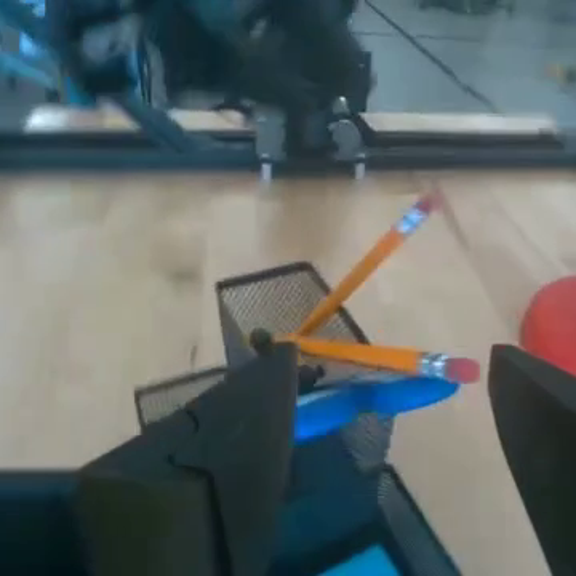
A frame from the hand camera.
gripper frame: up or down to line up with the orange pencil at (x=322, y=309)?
down
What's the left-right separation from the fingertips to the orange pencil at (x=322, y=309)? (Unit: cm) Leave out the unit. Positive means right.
-2.4
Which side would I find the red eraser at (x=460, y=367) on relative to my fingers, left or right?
right
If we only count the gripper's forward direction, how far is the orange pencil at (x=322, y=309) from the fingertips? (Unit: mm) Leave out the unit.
132
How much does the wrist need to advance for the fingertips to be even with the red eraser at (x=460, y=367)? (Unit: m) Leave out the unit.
0.032
